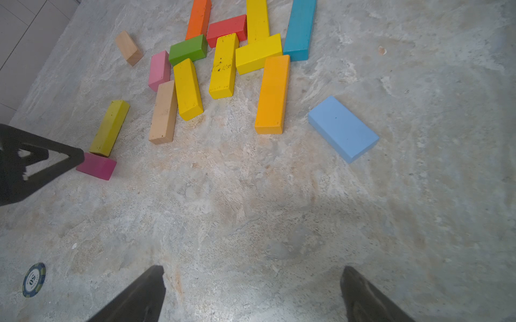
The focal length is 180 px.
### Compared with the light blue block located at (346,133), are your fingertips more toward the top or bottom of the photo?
The fingertips are nearer the bottom of the photo than the light blue block located at (346,133).

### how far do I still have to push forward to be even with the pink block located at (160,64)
10.8 inches more.

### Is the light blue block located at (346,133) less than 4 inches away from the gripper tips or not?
No.

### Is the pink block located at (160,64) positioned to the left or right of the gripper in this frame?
left

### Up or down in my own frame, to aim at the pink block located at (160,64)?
Up, in the camera frame.

